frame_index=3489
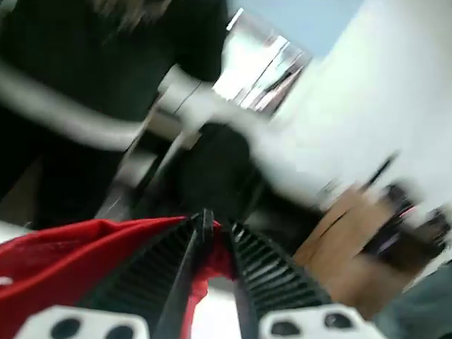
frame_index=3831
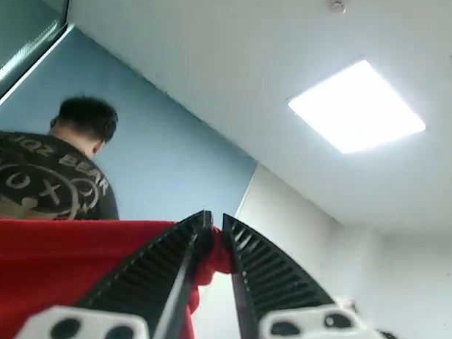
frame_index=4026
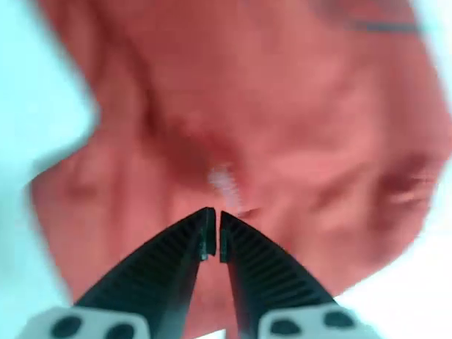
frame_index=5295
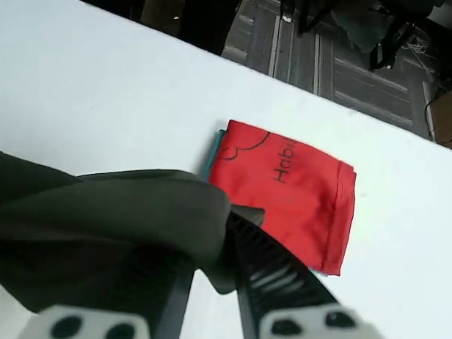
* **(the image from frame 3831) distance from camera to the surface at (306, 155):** 2.0 meters
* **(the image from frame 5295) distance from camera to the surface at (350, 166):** 0.4 meters
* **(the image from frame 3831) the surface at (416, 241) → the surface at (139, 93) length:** 2.2 meters
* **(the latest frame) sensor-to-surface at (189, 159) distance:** 0.4 meters
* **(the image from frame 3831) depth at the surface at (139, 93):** 2.0 meters
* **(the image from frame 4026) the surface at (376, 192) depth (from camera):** 0.2 meters
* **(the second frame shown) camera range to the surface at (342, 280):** 2.4 meters
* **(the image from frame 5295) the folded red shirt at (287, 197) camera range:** 0.4 meters
